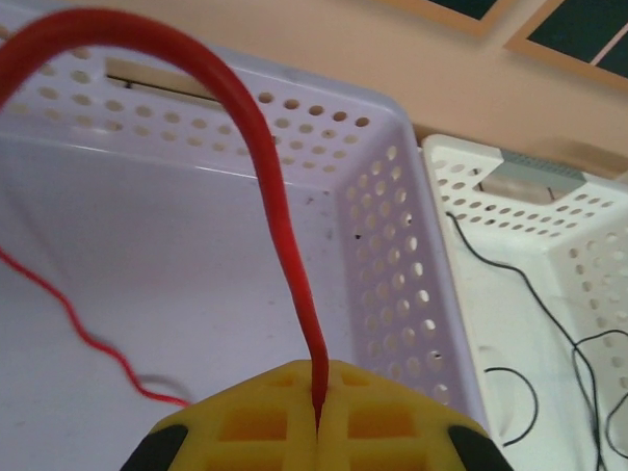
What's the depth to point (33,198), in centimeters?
Looks like 21 centimeters.
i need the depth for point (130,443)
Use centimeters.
Point (130,443) sits about 18 centimeters away.
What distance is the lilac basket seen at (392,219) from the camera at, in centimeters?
I'd say 23 centimeters.
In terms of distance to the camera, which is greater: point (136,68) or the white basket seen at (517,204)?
The farther one is the white basket seen at (517,204).
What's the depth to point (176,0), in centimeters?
It's roughly 23 centimeters from the lens.
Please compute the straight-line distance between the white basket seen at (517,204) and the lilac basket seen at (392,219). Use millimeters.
Somewhere around 126 millimeters.
